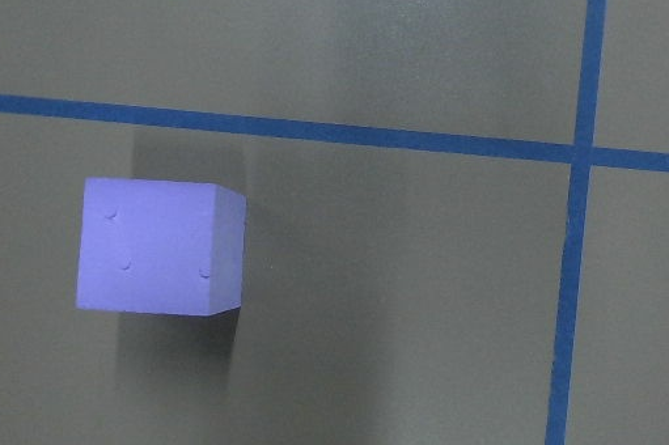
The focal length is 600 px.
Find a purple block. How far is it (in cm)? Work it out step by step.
Location: (162, 242)
Edge pixels: (81, 242), (243, 251)
Size in pixels = √((243 - 81)² + (251 - 242)²) = 162 px
Actual size ≈ 8.0 cm
Depth = focal length · actual size / size in pixels = 600 · 8.0 / 162 = 29.6 cm
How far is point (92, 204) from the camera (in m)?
0.277
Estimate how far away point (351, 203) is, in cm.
33.2
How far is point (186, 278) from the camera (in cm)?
27.3
